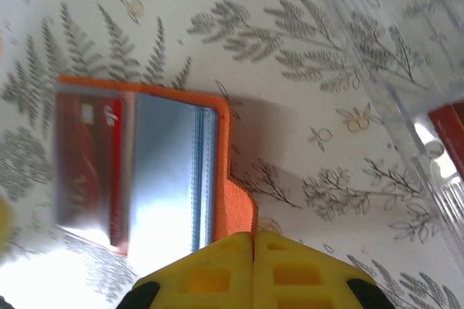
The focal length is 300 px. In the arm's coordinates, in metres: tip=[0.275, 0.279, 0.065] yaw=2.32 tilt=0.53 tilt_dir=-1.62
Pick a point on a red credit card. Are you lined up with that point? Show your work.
Red credit card: at (89, 121)
Spot straight below the gripper: (293, 200)
Gap right in the image ≈ -0.115 m
Gap up in the image ≈ 0.038 m
Image right, in the arm's axes = (cos(yaw), sin(yaw)) = (cos(2.32), sin(2.32)) = (-0.681, 0.732)
Image up, in the arm's axes = (-sin(yaw), cos(yaw)) = (-0.732, -0.681)
Move = gap right · image right + gap up · image up = -0.115 · (-0.681, 0.732) + 0.038 · (-0.732, -0.681) = (0.050, -0.110) m
New position = tip + move = (0.275, 0.279) + (0.050, -0.110) = (0.325, 0.169) m
Length of the move = √(0.050² + (-0.110)²) = 0.121 m
Lined up (within 0.02 m)? 0.121 ≥ 0.02, so no
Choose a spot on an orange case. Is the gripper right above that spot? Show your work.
Orange case: at (235, 207)
Spot straight below the gripper: (293, 200)
Gap right in the image ≈ -0.019 m
Gap up in the image ≈ 0.001 m
Image right, in the arm's axes = (cos(yaw), sin(yaw)) = (cos(2.32), sin(2.32)) = (-0.681, 0.732)
Image up, in the arm's axes = (-sin(yaw), cos(yaw)) = (-0.732, -0.681)
Move = gap right · image right + gap up · image up = -0.019 · (-0.681, 0.732) + 0.001 · (-0.732, -0.681) = (0.012, -0.015) m
New position = tip + move = (0.275, 0.279) + (0.012, -0.015) = (0.287, 0.264) m
Length of the move = √(0.012² + (-0.015)²) = 0.019 m
Lined up (within 0.02 m)? 0.019 < 0.02, so yes
